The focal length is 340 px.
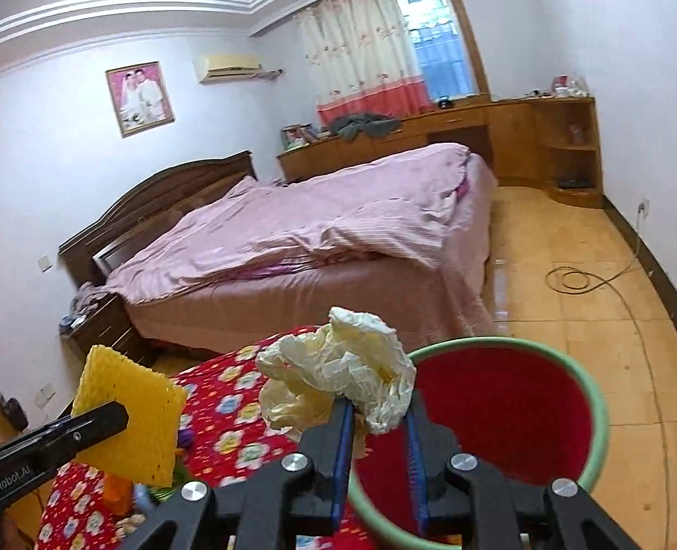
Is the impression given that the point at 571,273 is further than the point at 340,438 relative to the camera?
Yes

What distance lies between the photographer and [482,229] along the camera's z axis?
4.653 ft

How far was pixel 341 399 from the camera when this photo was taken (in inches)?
4.12

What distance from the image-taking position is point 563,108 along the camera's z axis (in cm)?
184.3

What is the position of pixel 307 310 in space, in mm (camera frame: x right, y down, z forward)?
(-99, 113, 1071)

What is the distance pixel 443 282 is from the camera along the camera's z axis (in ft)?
2.788

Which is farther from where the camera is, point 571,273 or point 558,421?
point 571,273

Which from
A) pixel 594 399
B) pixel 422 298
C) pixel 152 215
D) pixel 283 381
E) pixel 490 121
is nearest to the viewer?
pixel 283 381

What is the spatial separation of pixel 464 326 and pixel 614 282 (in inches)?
37.31

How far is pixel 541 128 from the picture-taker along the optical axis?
6.802 feet

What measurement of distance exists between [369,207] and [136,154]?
2.241 meters

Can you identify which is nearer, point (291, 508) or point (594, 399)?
point (291, 508)

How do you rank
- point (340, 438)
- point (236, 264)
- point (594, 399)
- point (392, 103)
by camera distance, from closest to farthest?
point (340, 438)
point (594, 399)
point (236, 264)
point (392, 103)

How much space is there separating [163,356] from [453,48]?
375.0 centimetres

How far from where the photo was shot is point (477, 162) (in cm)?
193.8

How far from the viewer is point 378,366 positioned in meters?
0.109

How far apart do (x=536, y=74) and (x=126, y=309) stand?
3.812 m

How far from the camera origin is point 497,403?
346 millimetres

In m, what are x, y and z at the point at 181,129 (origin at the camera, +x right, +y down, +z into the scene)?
(-1.431, -1.337, 2.591)

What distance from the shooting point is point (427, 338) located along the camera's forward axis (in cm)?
91.0

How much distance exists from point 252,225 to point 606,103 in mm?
2171

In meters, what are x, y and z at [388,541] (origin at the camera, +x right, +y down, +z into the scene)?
(0.033, 0.201, 0.193)

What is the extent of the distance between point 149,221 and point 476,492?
8.826 feet
